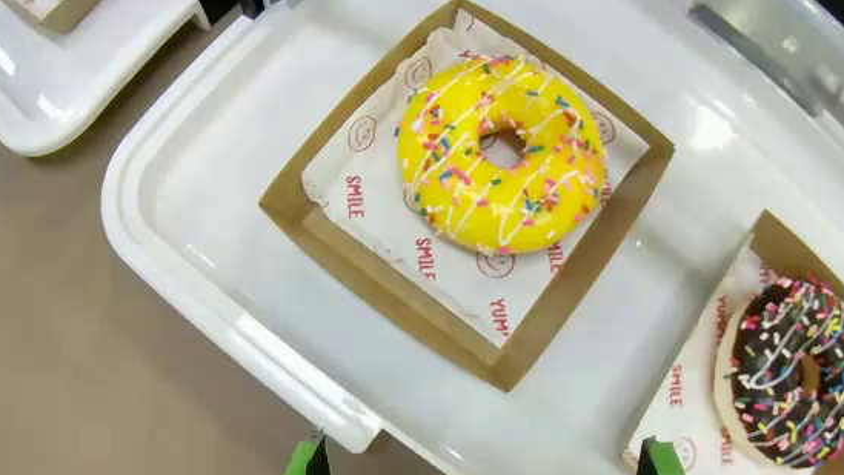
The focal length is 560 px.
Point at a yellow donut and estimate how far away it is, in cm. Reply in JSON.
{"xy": [491, 208], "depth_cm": 22.5}
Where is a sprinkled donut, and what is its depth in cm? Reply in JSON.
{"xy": [792, 366], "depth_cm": 22.1}
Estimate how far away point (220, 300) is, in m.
0.221
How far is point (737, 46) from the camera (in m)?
0.280
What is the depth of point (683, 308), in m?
0.258
